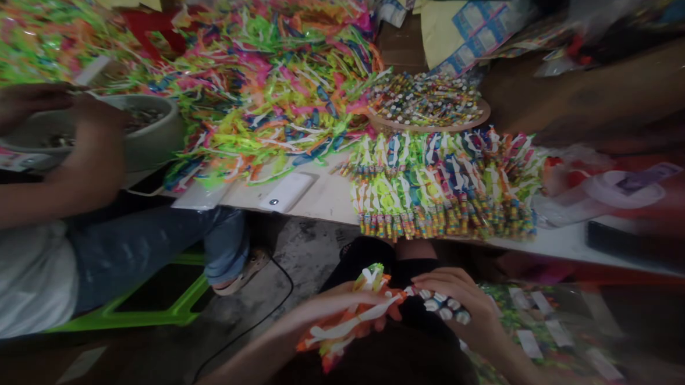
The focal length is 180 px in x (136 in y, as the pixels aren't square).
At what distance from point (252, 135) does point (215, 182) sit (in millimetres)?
221

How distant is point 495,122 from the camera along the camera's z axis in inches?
20.76

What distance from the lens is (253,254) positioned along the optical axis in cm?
87.3

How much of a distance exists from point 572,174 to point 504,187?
11.61 inches

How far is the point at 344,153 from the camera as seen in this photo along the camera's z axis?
24.23 inches

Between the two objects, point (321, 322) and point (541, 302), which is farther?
point (541, 302)

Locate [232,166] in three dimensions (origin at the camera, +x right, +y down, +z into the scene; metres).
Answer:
(-0.303, -0.094, 0.568)

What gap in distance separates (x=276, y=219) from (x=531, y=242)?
101.6 centimetres

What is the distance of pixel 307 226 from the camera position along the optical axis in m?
1.04

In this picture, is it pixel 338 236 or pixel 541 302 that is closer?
pixel 541 302

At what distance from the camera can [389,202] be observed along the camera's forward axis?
0.40 m

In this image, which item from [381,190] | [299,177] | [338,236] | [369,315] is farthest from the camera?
[338,236]

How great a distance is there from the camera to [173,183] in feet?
1.84

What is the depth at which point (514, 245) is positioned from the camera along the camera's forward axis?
0.34m

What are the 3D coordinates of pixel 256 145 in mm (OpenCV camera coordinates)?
(-257, -189, 612)

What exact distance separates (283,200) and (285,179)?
0.09m

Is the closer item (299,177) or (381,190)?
(381,190)

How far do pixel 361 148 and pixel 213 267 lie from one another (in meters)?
0.81

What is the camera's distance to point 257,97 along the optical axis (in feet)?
1.95

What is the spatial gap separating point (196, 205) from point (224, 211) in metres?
0.22

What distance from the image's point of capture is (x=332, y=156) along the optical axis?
0.60 meters

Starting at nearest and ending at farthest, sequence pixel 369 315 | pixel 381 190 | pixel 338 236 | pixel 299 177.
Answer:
pixel 369 315 → pixel 381 190 → pixel 299 177 → pixel 338 236

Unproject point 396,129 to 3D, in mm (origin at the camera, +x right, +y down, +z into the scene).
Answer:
(152, -232, 500)
